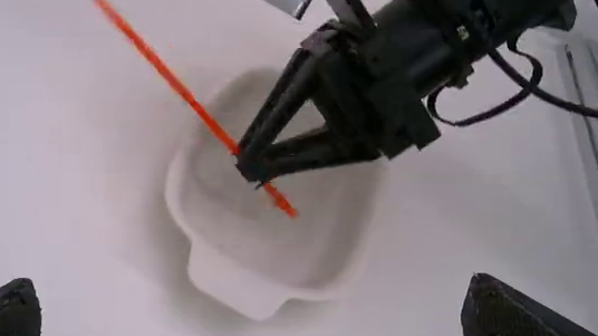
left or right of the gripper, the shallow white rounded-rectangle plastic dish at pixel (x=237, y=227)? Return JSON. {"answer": "left"}
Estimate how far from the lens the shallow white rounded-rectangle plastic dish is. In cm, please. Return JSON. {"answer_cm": 31.9}
